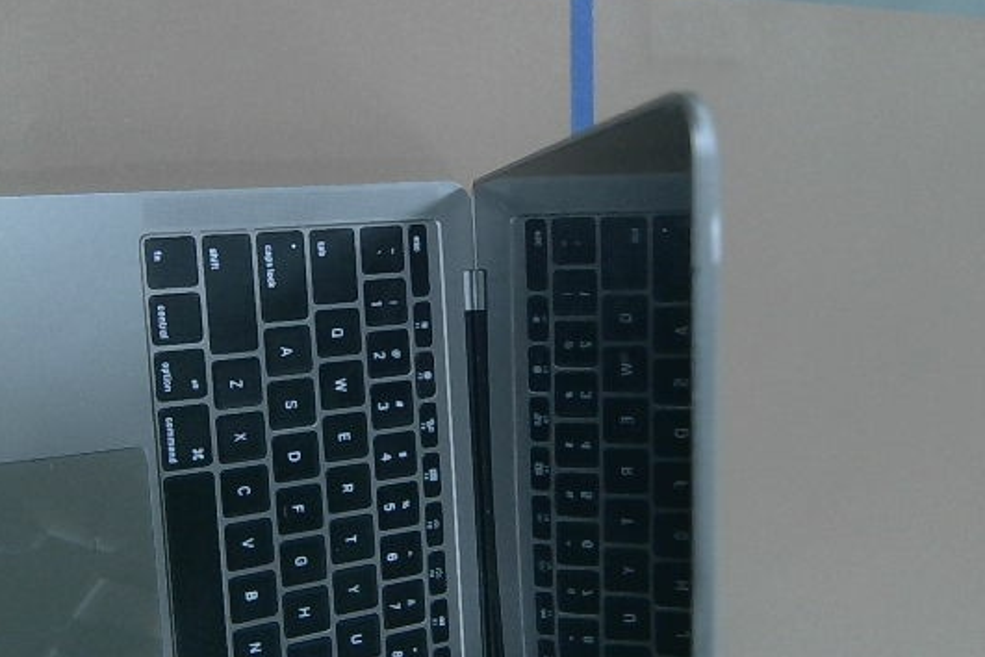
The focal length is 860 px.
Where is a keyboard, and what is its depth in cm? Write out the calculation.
Position in the image: (301, 396)
Edge pixels: (164, 499), (443, 482)
Span in pixels = √((443 − 164)² + (499 − 482)²) = 280 px
True span ≈ 10.7 cm
Distance from the camera = focal length × true span / span in pixels = 860 × 10.7 / 280 = 32.9 cm
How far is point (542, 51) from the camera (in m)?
0.347
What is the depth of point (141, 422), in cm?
30.6
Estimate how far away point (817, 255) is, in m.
0.394
